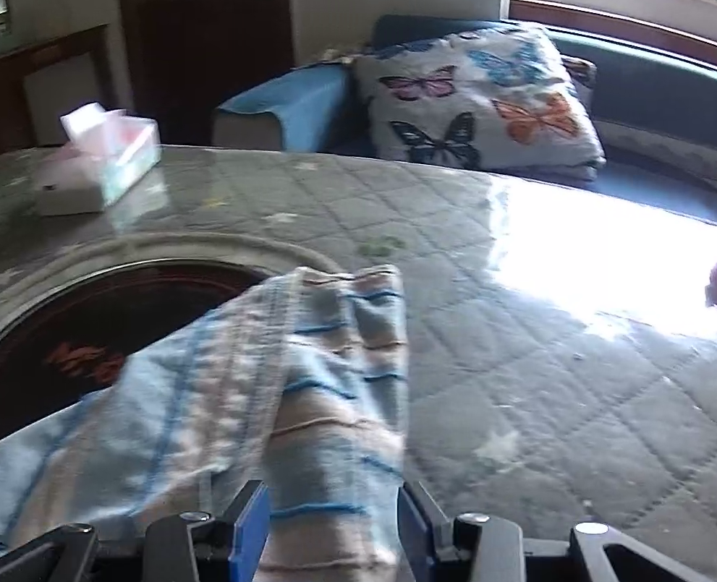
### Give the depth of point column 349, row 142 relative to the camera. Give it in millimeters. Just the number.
1496

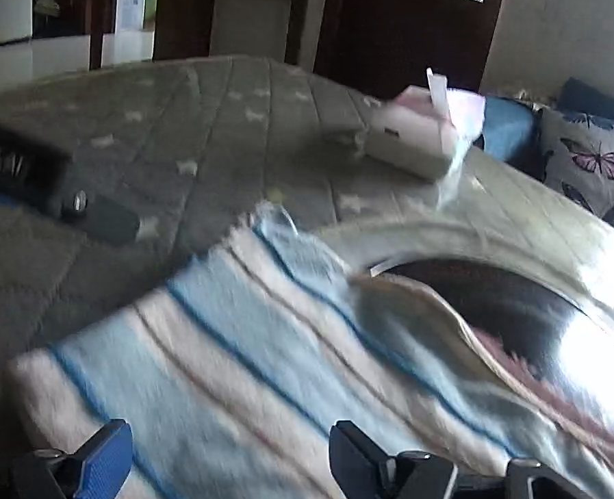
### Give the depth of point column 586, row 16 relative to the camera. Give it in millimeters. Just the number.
1573

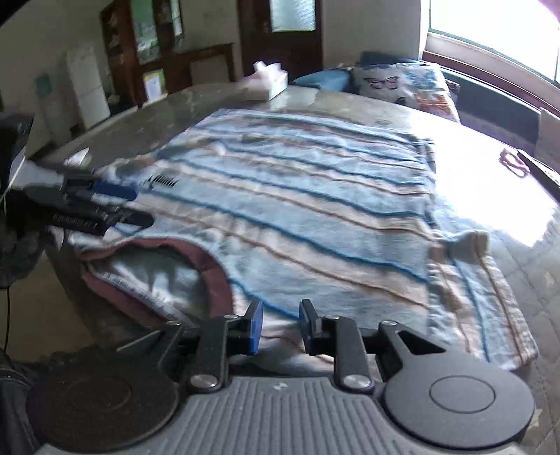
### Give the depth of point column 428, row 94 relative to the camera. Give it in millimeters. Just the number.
1150

